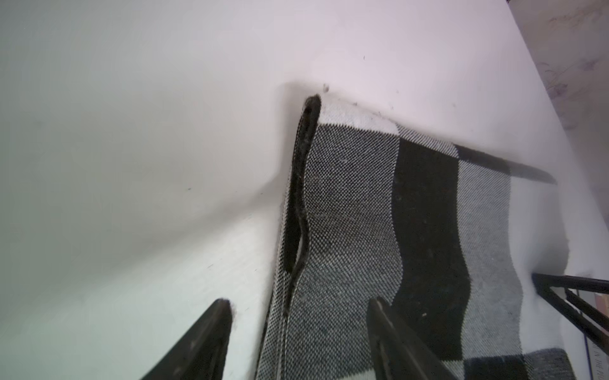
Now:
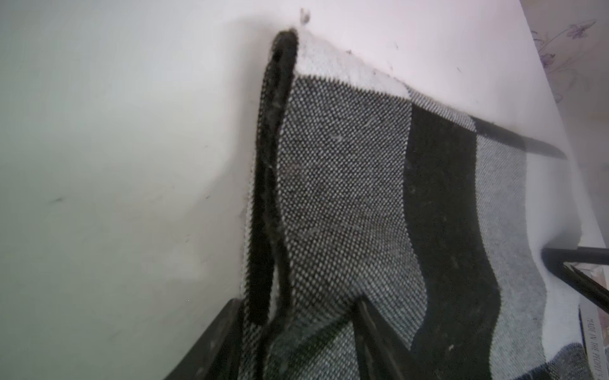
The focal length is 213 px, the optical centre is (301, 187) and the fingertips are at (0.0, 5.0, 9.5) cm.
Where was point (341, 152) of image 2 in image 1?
[346, 170]
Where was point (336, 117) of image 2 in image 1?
[343, 147]
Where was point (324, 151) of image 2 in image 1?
[335, 169]
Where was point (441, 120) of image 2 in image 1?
[425, 149]
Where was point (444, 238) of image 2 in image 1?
[424, 235]
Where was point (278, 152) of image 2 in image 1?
[305, 169]
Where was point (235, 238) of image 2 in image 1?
[276, 219]
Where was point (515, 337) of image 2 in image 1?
[488, 323]
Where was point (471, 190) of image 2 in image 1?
[452, 203]
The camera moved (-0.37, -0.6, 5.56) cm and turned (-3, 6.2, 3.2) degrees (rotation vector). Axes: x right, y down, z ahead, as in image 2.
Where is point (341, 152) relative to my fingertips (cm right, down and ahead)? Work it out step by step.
Same point in image 1: (346, 170)
Lens distortion: small
With the camera's turn undone = (346, 170) rotated by (3, -6.2, -3.2) degrees = (321, 157)
Disparity in x = 321 - 341 = -20 px
Pixels from centre = 321 - 301 = 20 px
Depth = (focal length × move right - pixels from centre × move ahead) / disparity = (213 × (-0.37) - 20 × 5.56) / (-20) = (-78.81 - 111.2) / (-20) = -190.01 / (-20) = 9.5 cm
Right of the camera = (x - centre x) × depth / focal length = (341 - 301) × 9.5 / 213 = 1.8 cm
Down from the camera = (y - centre y) × depth / focal length = (152 - 187) × 9.5 / 213 = -1.6 cm
From the fingertips = (right, down, depth) - fingertips = (1.8, -1.6, 9.5) - (0.0, 5.0, 9.5) = (1.8, -6.6, 0.0) cm
Between the fingers? no
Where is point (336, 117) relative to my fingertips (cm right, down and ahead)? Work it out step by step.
Same point in image 1: (343, 147)
Lens distortion: small, but non-square pixels can throw off triangulation
Depth by eye ≈ 9.7 cm
Right of the camera ≈ 1.6 cm
Down from the camera ≈ -3.0 cm
From the fingertips = (right, down, depth) - fingertips = (1.6, -3.0, 9.7) - (0.0, 5.0, 9.5) = (1.6, -8.0, 0.2) cm
Between the fingers? no
